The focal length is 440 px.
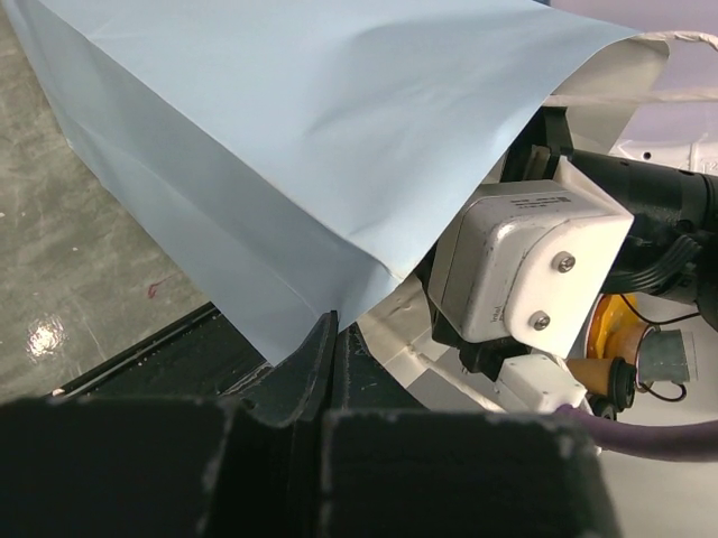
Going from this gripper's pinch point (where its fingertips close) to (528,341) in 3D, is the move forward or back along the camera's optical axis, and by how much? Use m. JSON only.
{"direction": "back", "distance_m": 0.021}

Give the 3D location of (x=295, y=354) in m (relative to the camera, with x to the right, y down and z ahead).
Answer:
(-0.015, 0.020, 0.104)

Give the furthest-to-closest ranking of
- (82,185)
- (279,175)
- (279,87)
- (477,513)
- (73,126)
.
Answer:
1. (82,185)
2. (73,126)
3. (279,87)
4. (279,175)
5. (477,513)

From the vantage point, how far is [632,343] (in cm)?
73.3

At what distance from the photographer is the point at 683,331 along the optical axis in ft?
2.423

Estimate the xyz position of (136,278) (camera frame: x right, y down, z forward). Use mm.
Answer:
(-166, 5, 327)

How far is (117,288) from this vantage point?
320mm

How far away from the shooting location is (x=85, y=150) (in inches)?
10.85

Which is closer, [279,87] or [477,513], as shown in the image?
[477,513]

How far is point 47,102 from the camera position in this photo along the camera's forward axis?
0.928 feet

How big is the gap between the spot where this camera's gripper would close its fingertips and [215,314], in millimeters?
247

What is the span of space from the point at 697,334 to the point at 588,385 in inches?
9.05

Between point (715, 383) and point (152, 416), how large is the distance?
38.61 inches

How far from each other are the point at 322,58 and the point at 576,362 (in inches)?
28.47

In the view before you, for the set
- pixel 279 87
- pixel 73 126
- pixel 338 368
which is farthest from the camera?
pixel 73 126

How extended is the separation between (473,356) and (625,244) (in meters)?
0.091

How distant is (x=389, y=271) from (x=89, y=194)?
274 mm

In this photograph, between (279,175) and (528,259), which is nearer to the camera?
(528,259)

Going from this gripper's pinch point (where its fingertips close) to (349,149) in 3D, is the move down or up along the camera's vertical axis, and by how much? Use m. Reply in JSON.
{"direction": "up", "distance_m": 0.058}

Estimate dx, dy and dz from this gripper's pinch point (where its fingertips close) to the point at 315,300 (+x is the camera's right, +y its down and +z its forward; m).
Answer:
(-0.009, -0.008, 0.004)

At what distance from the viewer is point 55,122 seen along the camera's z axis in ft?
0.939

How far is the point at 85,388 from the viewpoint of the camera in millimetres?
311

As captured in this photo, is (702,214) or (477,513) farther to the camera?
(702,214)

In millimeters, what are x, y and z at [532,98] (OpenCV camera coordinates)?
(54, -53, 134)

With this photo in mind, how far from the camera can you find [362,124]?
0.486 feet

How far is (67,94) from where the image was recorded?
9.70 inches

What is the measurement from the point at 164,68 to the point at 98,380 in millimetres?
240
